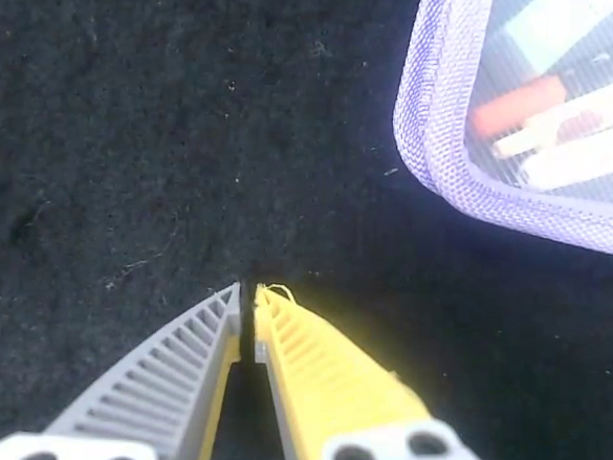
The estimated depth of the point at <51, 192> from the camera is 14 centimetres.
The distance from the camera to the point at <236, 230> is 14 centimetres.
The distance between the camera and the point at <550, 3> comes out to 14 centimetres.
In camera coordinates, the point at <542, 162> has a depth of 14 centimetres.
The direct distance between the point at <527, 298> and the point at <542, 162> works out to 4 centimetres.
The point at <503, 247> is at a depth of 15 centimetres.
The point at <236, 230> and the point at <550, 3> sit about 11 centimetres from each other.
Straight-line distance, the point at <51, 192> to the point at <503, 247>: 13 centimetres.
